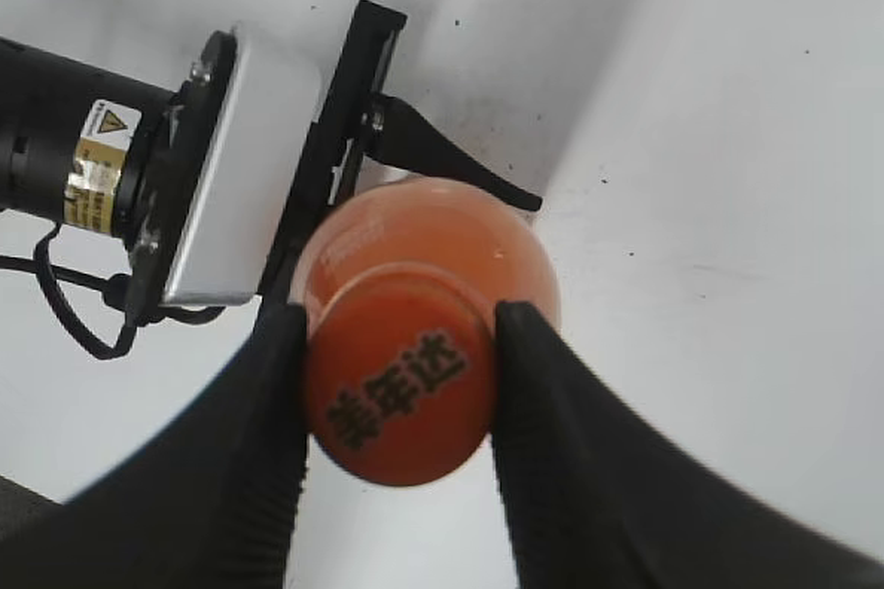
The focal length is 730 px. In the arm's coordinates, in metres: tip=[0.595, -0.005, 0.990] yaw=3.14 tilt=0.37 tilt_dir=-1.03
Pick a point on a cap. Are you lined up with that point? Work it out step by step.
Cap: at (396, 393)
Going straight down, the gripper lands at: (404, 358)
Gap right in the image: about 0.001 m
Gap up in the image: about 0.000 m
Image right, in the arm's axes = (cos(yaw), sin(yaw)) = (cos(3.14), sin(3.14)) = (-1.000, 0.002)
Image up, in the arm's axes = (-sin(yaw), cos(yaw)) = (-0.002, -1.000)
Move = gap right * image right + gap up * image up = 0.001 * (-1.000, 0.002) + 0.000 * (-0.002, -1.000) = (-0.001, 0.000) m
Target = tip + move = (0.595, -0.005) + (-0.001, 0.000) = (0.594, -0.005) m
Length of the move = sqrt((-0.001)^2 + 0.000^2) = 0.001 m
Lined up (within 0.02 m)? 0.001 < 0.02, so yes
